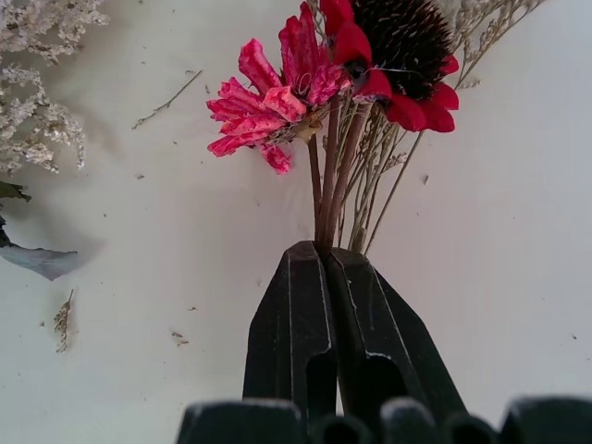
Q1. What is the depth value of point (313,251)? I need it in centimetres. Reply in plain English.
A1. The distance between the camera and point (313,251) comes out to 8.8 cm.

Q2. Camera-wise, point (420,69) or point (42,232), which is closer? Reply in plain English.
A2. Between point (420,69) and point (42,232), the lens is nearest to point (420,69).

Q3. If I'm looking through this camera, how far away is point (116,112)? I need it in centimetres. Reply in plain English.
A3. From the lens, point (116,112) is about 14.1 cm away.

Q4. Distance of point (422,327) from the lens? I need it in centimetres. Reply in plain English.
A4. Seen from the camera, point (422,327) lies at a depth of 6.8 cm.

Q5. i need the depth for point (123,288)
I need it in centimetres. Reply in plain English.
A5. Point (123,288) sits 13.9 cm from the camera.

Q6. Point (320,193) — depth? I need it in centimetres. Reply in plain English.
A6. The depth of point (320,193) is 10.7 cm.

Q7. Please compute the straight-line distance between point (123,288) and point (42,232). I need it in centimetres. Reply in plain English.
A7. The straight-line distance between point (123,288) and point (42,232) is 3.6 cm.

